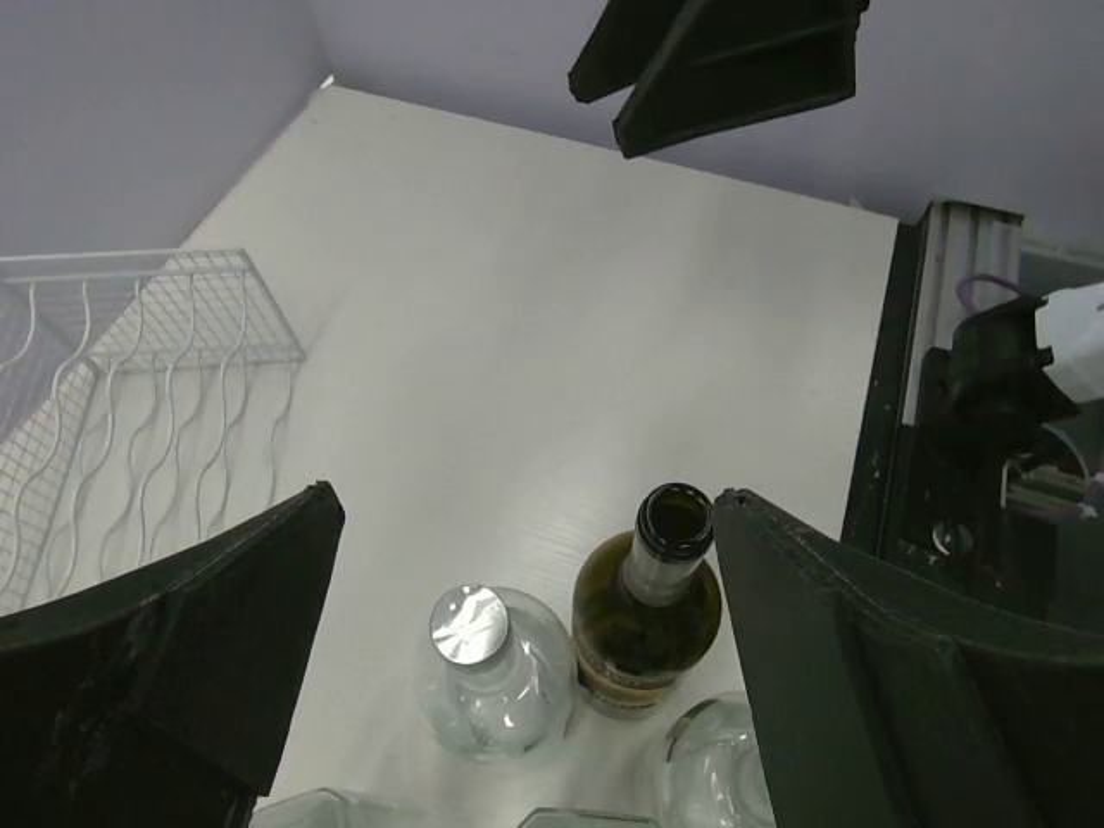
Comparing the rack with the bottle at 495,663, the nearer to the camera is the bottle.
The span of the bottle at 495,663 from edge to edge is 8 centimetres.
